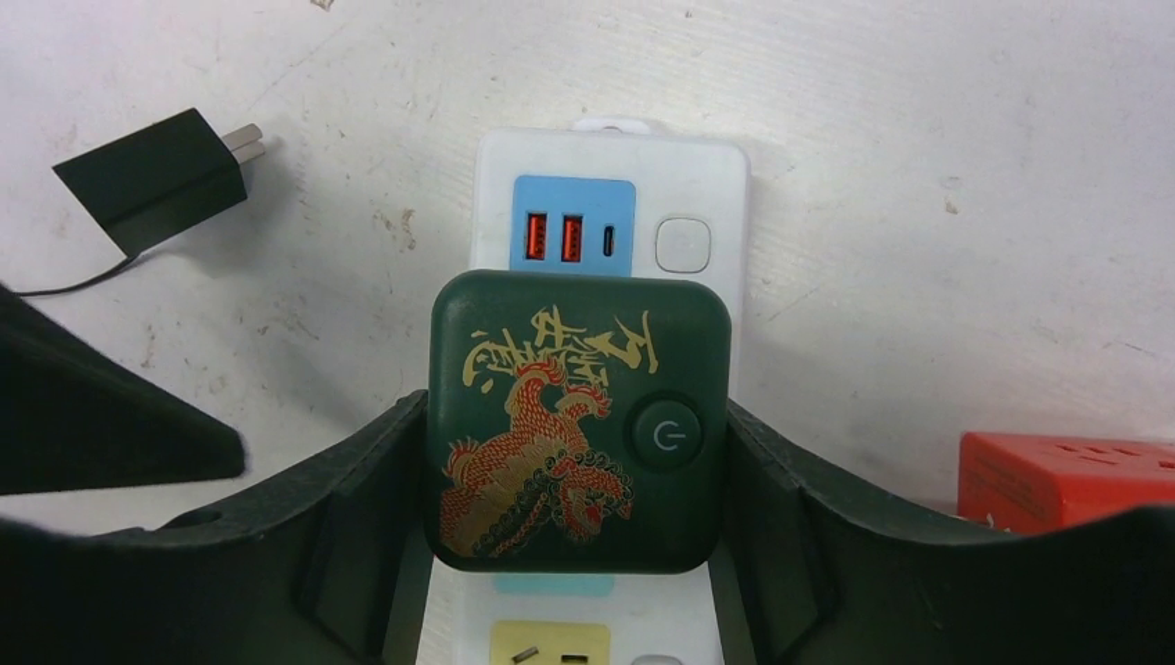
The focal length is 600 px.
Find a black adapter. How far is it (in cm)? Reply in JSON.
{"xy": [147, 176], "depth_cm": 20.3}
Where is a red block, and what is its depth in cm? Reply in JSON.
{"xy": [1066, 480], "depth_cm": 12.5}
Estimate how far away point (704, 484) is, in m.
0.111
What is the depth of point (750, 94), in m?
0.195
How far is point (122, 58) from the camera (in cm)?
26.1
